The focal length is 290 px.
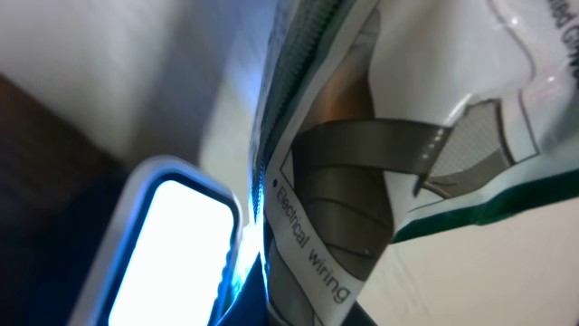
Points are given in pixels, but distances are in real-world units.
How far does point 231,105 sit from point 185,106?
0.028 meters

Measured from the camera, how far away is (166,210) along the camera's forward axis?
0.144 m

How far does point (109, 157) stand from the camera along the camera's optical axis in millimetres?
197

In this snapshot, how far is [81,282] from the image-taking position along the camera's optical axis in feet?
0.388

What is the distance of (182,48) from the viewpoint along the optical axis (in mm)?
156

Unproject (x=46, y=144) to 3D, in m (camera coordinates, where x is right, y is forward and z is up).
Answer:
(-0.141, 0.171, 0.010)

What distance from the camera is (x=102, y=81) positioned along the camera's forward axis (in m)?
0.170

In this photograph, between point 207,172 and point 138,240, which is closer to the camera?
point 138,240

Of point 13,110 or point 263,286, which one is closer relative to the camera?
point 263,286

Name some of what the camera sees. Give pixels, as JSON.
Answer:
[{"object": "white-and-green packet", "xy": [379, 181]}, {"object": "glowing scanner window", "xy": [170, 246]}]

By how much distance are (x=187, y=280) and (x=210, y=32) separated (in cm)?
13.0

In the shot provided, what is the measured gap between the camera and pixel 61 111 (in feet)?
0.585

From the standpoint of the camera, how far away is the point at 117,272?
0.403 ft

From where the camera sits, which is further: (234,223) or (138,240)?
(234,223)

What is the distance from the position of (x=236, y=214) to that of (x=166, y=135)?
0.070 meters

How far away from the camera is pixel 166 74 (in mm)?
167

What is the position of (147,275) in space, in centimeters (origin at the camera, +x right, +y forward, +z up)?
(-6.5, 13.6, -5.3)
